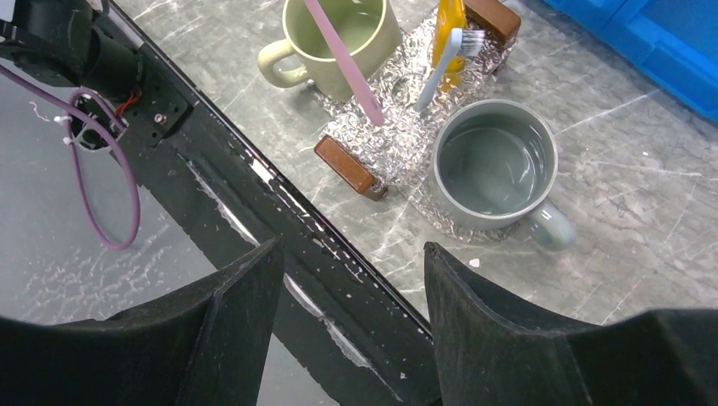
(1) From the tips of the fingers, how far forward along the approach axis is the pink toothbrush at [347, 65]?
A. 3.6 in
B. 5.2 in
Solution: B.
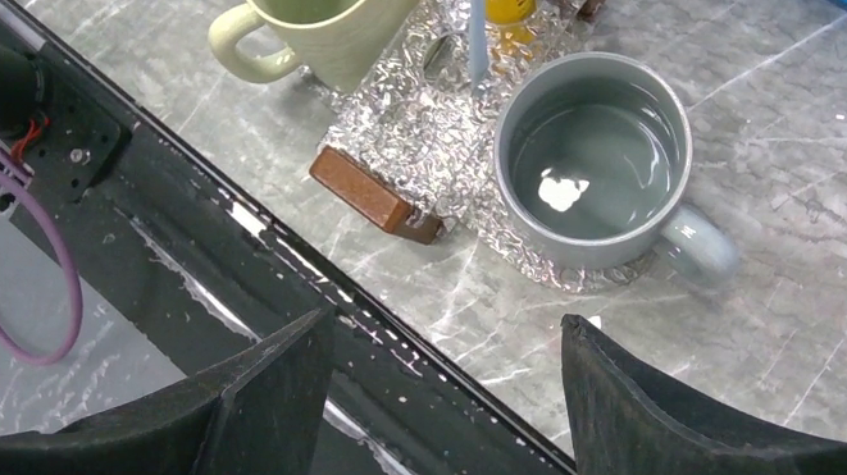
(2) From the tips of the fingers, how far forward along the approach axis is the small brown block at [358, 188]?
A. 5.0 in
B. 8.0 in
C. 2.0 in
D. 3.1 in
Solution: A.
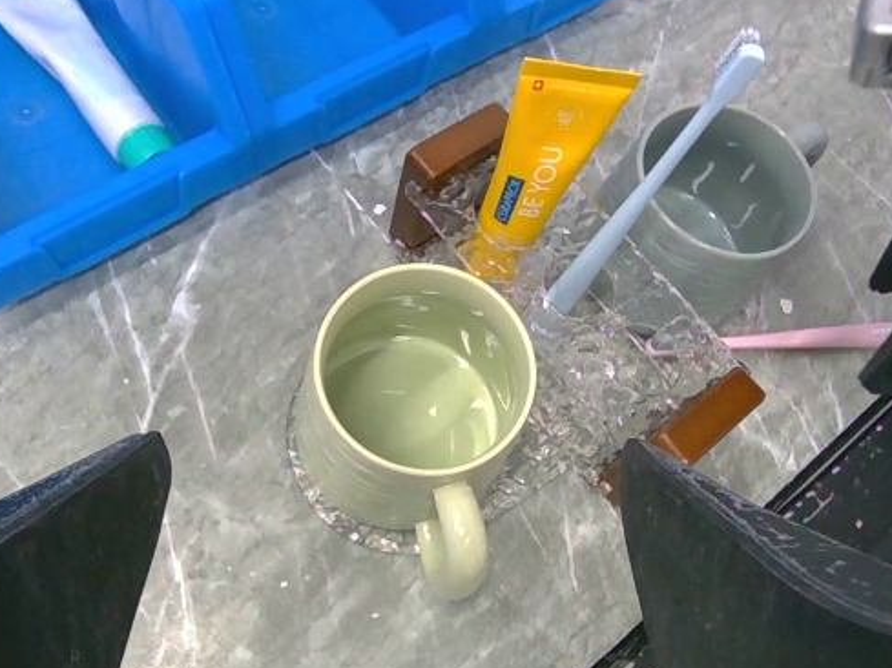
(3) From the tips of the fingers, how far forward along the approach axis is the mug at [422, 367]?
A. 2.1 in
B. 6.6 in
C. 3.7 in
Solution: B.
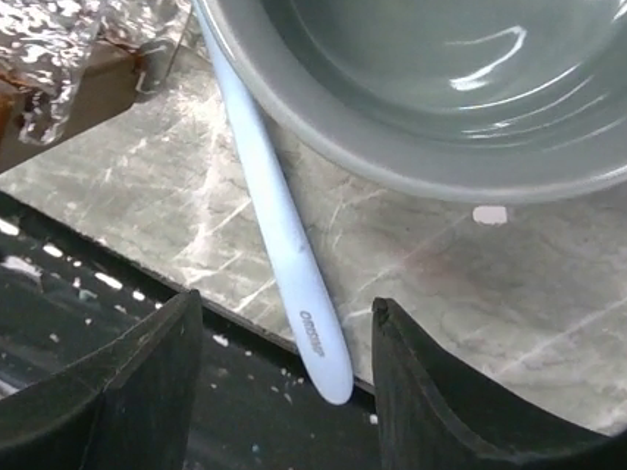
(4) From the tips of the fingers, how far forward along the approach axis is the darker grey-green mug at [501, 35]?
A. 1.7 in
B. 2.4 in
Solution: B.
